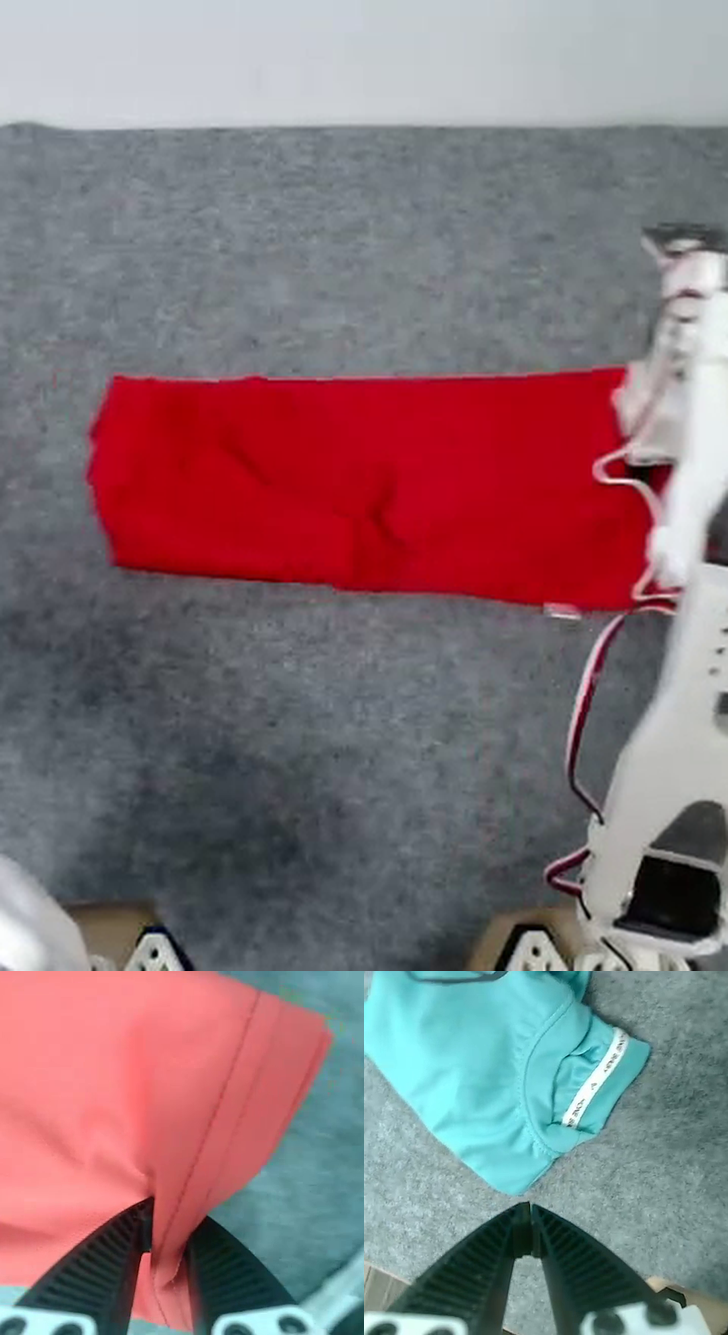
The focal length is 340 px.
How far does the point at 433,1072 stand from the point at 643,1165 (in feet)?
0.49

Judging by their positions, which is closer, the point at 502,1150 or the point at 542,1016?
the point at 542,1016

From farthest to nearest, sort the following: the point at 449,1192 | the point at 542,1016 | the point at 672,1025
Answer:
the point at 449,1192 > the point at 672,1025 > the point at 542,1016

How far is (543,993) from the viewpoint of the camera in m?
0.19

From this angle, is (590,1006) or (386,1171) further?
(386,1171)

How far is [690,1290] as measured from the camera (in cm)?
24.0

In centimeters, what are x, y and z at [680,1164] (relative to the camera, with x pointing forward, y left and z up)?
(22.9, -9.0, -0.7)

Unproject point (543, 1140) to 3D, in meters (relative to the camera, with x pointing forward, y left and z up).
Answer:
(0.217, 0.002, 0.008)

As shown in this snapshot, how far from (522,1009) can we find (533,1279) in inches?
7.43

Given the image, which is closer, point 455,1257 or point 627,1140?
point 455,1257

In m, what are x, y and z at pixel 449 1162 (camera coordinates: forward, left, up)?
(0.258, 0.073, -0.007)

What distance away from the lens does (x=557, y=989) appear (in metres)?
0.19

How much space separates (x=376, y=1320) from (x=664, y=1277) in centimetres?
21.2

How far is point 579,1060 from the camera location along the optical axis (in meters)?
0.21

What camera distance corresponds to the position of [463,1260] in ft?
0.32

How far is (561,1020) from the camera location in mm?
197

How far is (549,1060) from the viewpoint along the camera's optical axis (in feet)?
0.70

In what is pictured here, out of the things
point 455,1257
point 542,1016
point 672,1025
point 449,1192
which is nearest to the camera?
point 455,1257

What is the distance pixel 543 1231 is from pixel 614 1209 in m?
0.14

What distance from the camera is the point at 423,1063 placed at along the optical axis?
0.675ft

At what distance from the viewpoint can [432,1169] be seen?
0.856 feet

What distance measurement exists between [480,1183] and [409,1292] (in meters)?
0.17

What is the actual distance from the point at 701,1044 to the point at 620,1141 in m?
0.08
